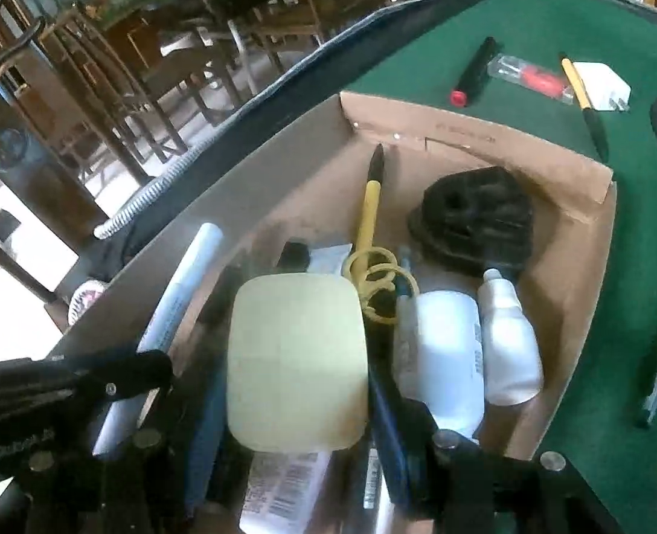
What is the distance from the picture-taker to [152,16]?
156.2cm

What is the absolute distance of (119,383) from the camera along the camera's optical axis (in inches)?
5.04

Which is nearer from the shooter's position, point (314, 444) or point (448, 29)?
point (314, 444)

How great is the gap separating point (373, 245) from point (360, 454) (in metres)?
0.114

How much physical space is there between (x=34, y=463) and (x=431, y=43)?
462mm

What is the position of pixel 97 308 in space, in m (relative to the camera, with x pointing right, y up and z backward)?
(-0.128, -0.023, -0.178)

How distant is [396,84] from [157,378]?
31.0cm

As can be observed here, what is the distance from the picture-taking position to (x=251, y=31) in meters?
1.531

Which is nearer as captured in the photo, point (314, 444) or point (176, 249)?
point (314, 444)

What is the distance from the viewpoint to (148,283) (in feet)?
0.650

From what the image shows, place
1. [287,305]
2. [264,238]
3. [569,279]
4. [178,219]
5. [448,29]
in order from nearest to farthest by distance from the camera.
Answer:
[287,305], [569,279], [178,219], [264,238], [448,29]

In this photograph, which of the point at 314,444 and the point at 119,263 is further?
the point at 119,263

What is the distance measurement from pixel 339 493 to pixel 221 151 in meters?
0.274

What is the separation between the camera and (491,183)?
0.182 meters

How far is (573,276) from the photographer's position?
16.8 cm

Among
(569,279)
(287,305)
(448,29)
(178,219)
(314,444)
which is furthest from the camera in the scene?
(448,29)

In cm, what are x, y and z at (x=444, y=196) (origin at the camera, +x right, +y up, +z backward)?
(5.9, 3.6, -18.2)

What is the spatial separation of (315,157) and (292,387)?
0.620 ft

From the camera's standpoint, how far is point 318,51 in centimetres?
35.7

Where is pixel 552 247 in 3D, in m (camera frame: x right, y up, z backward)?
(0.126, 0.011, -0.181)

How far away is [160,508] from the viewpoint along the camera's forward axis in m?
0.059

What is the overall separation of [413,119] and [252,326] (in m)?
0.181

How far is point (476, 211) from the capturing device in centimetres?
17.4
